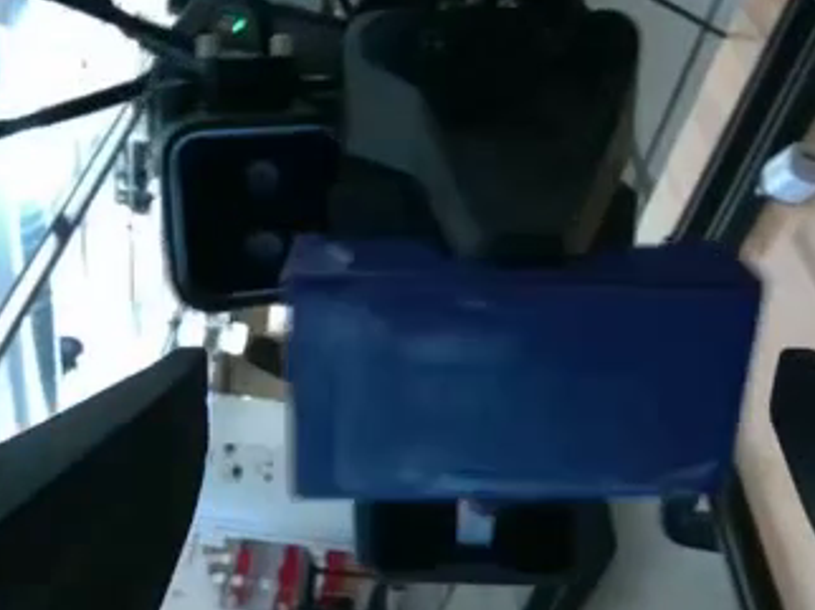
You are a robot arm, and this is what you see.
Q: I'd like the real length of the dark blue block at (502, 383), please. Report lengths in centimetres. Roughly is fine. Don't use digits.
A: six centimetres
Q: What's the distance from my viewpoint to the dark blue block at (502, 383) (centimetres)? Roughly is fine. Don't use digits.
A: eleven centimetres
